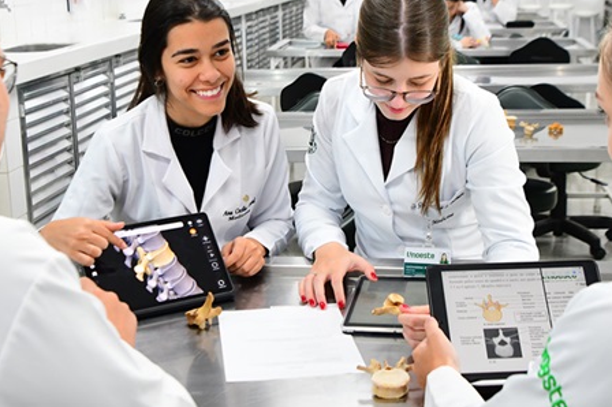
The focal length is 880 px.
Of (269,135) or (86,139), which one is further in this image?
(86,139)

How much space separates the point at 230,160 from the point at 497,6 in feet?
22.8

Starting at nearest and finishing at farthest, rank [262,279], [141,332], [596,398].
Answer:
[596,398] → [141,332] → [262,279]

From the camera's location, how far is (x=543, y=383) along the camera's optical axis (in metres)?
1.05

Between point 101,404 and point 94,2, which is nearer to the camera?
point 101,404

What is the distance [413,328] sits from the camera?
1463 mm

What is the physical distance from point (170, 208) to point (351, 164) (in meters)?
0.47

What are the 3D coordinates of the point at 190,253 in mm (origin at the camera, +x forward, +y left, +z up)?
(1795, 237, -102)

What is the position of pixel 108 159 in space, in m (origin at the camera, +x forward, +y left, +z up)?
(2.15, 0.49, 0.11)

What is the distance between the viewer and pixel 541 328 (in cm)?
142

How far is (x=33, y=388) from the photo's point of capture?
3.08 ft

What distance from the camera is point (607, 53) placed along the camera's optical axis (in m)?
1.16

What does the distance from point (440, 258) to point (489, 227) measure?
234mm

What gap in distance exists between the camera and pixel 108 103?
13.1 feet

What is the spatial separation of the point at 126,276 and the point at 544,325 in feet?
2.59

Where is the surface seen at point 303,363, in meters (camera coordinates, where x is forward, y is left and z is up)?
(1.46, 0.00, -0.27)

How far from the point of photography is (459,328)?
1.43 meters

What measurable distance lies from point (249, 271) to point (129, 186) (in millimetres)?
494

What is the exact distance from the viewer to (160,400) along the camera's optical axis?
110cm

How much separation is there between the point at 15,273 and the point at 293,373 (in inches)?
24.3

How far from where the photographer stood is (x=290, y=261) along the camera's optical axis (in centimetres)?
202

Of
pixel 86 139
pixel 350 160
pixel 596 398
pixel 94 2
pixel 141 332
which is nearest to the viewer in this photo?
pixel 596 398

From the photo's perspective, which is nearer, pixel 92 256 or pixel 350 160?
pixel 92 256
